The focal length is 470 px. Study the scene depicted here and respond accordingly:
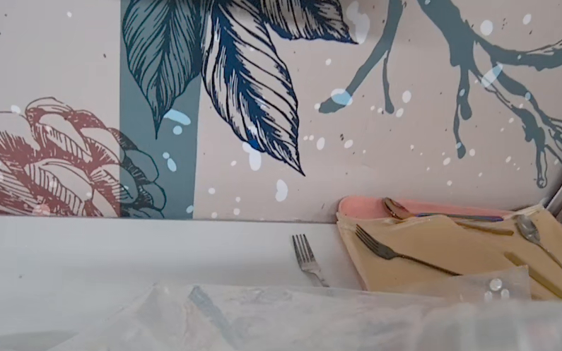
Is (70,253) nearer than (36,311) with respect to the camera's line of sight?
No

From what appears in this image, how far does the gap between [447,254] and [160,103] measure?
0.394 m

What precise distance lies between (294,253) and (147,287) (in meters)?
0.177

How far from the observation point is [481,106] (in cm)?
64.6

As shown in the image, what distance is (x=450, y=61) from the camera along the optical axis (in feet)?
1.958

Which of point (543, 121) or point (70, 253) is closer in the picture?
point (70, 253)

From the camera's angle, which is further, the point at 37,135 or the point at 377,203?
the point at 377,203

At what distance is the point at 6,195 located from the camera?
21.01 inches

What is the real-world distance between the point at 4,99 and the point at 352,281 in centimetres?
40.5

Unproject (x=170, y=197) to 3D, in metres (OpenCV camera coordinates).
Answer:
(-0.134, 0.029, 0.587)

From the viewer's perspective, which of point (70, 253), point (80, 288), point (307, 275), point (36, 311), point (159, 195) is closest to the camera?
point (36, 311)

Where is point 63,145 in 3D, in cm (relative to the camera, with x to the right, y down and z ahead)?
(-23.3, -2.6, 52.6)

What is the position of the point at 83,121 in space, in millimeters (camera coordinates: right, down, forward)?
(-208, -50, 519)

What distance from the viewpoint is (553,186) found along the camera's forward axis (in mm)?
757

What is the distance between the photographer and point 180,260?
0.516m

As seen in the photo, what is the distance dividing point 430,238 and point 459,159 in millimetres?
124

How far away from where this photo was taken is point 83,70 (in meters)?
0.497

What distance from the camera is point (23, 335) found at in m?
0.402

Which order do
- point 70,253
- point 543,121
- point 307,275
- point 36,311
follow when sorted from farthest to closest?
point 543,121, point 307,275, point 70,253, point 36,311

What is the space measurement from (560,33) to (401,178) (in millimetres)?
247

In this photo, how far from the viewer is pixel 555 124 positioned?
69.5 cm

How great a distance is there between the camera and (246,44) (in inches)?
20.66

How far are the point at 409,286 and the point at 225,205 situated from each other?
24.8 cm
